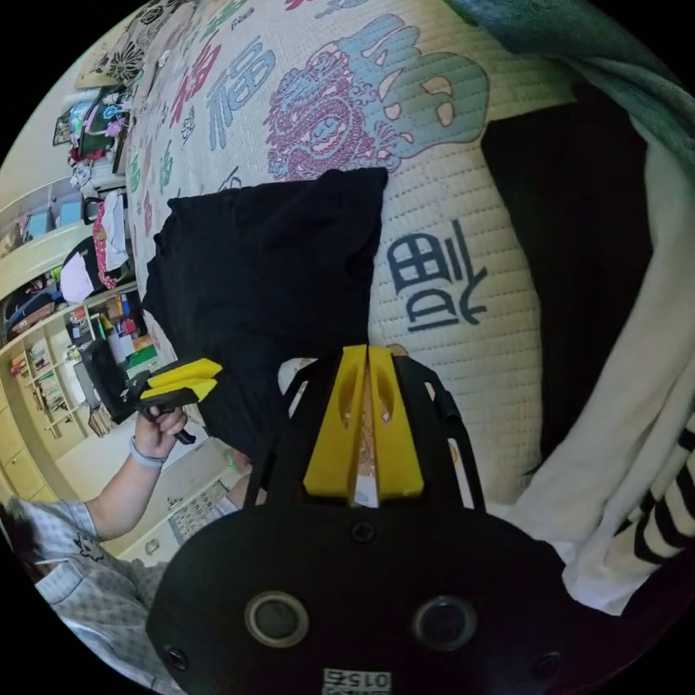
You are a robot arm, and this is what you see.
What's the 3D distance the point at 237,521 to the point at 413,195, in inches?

7.0in

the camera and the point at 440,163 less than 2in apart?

no

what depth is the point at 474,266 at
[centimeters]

12.4cm

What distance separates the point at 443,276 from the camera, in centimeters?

13.7cm

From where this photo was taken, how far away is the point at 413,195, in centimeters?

12.6cm

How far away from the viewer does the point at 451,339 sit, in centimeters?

14.8cm

